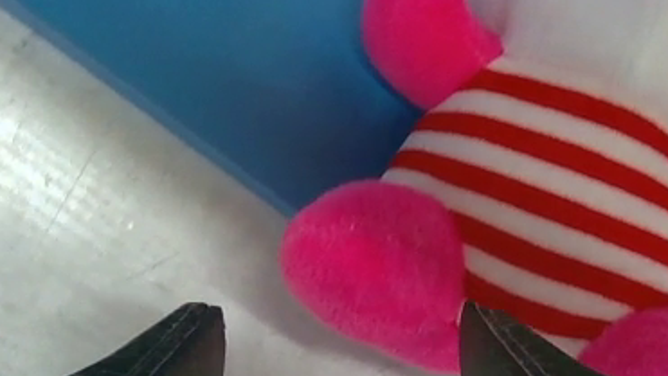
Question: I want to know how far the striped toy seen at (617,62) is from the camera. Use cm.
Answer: About 17.7 cm

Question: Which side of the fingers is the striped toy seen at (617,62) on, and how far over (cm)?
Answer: 7.2 cm to the right

